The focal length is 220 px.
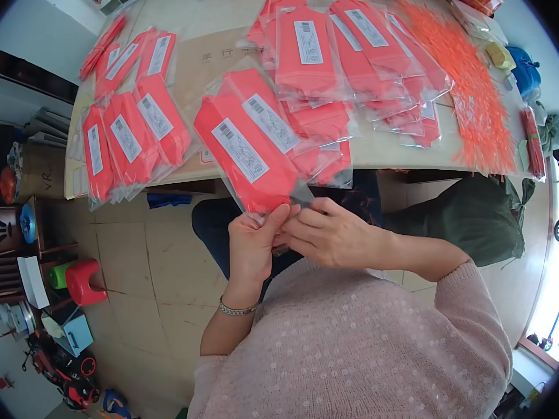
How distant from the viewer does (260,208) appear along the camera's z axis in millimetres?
273

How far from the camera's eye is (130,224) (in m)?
1.13

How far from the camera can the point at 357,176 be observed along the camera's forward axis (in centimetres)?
52.7

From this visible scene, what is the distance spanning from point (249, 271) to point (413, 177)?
1234 mm

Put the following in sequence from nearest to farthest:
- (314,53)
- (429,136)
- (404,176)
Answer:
(314,53) < (429,136) < (404,176)

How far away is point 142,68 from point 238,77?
0.21m

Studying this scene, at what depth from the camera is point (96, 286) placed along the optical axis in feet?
3.66

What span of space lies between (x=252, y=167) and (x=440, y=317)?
0.961 ft

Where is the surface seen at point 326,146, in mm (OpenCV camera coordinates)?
(61, -81, 264)

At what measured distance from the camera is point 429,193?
1.11 meters

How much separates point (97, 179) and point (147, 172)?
124 millimetres

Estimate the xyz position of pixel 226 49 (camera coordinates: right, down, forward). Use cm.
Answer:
(-8.4, -26.5, 27.4)

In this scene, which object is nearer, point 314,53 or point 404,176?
point 314,53

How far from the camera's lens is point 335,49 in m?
0.23

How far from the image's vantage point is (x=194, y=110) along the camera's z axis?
274 mm

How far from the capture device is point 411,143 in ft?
0.89

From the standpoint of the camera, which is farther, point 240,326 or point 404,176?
point 404,176

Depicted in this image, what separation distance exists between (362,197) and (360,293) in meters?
0.35

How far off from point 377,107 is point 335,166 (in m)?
0.11

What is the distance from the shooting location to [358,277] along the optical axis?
27.2cm

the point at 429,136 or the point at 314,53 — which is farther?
the point at 429,136

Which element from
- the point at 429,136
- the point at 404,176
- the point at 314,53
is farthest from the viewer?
the point at 404,176

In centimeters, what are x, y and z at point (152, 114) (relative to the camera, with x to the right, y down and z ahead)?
(-19.8, -15.1, 26.8)
